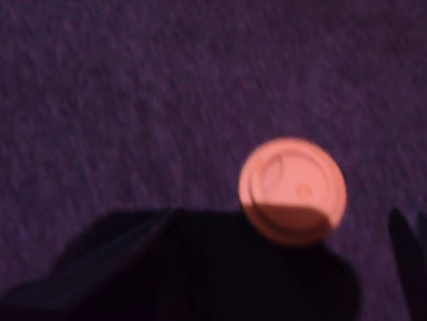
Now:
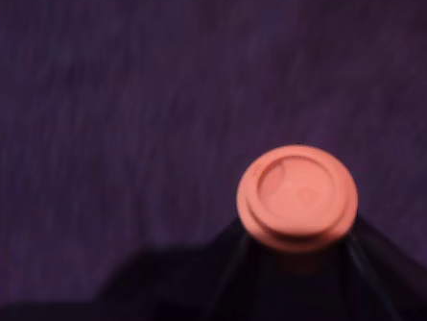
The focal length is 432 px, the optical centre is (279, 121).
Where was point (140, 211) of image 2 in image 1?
[144, 115]
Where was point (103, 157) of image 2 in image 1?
[109, 60]
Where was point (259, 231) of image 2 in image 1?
moved
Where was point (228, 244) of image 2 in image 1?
on the gripper
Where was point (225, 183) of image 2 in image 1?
[227, 97]
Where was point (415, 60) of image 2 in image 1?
[422, 1]
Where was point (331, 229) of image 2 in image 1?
moved
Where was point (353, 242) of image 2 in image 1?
on the gripper
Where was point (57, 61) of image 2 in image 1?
out of view
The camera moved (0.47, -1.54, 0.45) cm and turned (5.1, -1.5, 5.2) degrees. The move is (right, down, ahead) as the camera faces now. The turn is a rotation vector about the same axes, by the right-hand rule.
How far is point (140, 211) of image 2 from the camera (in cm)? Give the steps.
Same point in image 1: (144, 115)
Lens distortion: small
Corrected for the turn = (144, 115) rotated by (-5.1, 1.5, -5.2) degrees = (158, 165)
Disparity in y = 165 - 211 = -46 px
Pixels from centre = 165 - 121 = 44 px
Depth = (focal length * move down - pixels from centre * move ahead) / disparity = (432 * (-1.54) - 44 * 0.45) / (-46) = (-665.28 - 19.8) / (-46) = -685.08 / (-46) = 14.9 cm
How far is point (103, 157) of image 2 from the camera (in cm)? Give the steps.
Same point in image 1: (109, 60)
Lens distortion: small
Corrected for the turn = (109, 60) rotated by (-5.1, 1.5, -5.2) degrees = (120, 114)
Disparity in y = 114 - 157 = -43 px
Pixels from centre = 114 - 121 = -7 px
Depth = (focal length * move down - pixels from centre * move ahead) / disparity = (432 * (-1.54) - (-7) * 0.45) / (-43) = (-665.28 - (-3.15)) / (-43) = -662.13 / (-43) = 15.4 cm
